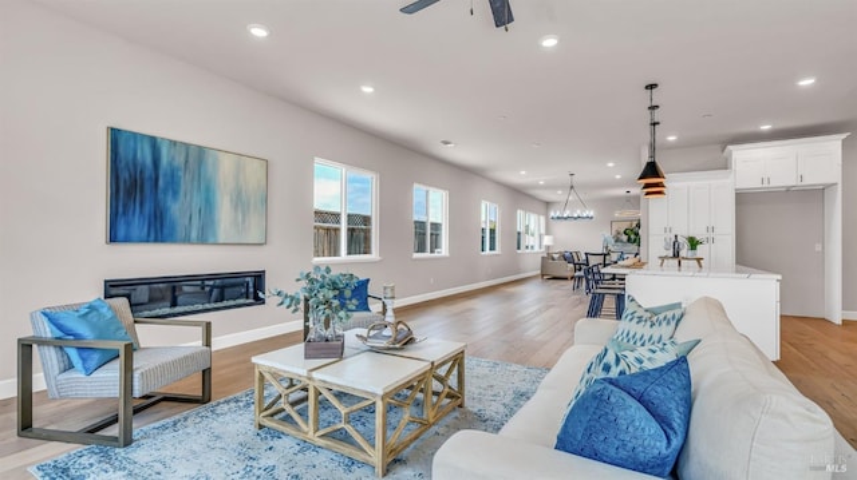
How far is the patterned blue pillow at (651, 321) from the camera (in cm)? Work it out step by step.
Endpoints: (619, 319), (681, 319)
Actual size ≈ 32.0 cm
Size in pixels = 681 − 619 = 62 px
Focal length ≈ 410 px
Depth = focal length × actual size / size in pixels = 410 × 32.0 / 62 = 211.6 cm
